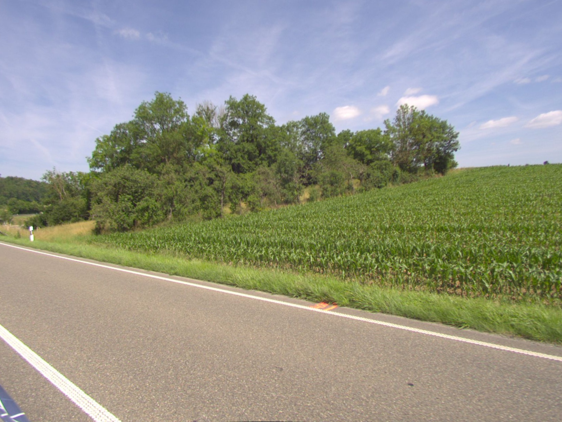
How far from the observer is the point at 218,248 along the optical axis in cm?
1793

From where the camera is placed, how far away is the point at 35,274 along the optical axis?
911 cm

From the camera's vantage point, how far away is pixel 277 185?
45627 mm

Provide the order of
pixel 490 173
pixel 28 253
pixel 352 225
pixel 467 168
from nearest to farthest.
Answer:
pixel 28 253 → pixel 352 225 → pixel 490 173 → pixel 467 168

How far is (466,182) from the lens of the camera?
156 feet

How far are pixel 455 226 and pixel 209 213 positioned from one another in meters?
27.1

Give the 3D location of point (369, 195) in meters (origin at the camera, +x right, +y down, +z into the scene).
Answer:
(11.25, -1.89, 45.32)

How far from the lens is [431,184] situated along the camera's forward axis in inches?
2085

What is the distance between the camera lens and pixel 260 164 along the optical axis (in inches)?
2427

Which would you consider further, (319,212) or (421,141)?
(421,141)

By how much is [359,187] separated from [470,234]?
4580 centimetres

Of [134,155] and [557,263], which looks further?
[134,155]

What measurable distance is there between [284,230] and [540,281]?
51.2 feet

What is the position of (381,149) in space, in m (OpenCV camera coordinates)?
(22.32, -13.31, 78.90)

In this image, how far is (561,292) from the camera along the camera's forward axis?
860 centimetres

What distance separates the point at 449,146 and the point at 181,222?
56293 millimetres

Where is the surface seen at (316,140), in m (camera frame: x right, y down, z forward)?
(7.06, -13.79, 70.66)

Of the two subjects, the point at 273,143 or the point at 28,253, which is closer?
the point at 28,253

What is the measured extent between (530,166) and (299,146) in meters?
40.2

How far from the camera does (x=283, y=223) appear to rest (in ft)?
85.9

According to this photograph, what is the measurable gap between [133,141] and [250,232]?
48353 mm

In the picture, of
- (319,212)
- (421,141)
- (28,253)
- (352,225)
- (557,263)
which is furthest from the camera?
(421,141)

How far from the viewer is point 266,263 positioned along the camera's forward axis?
13.9m
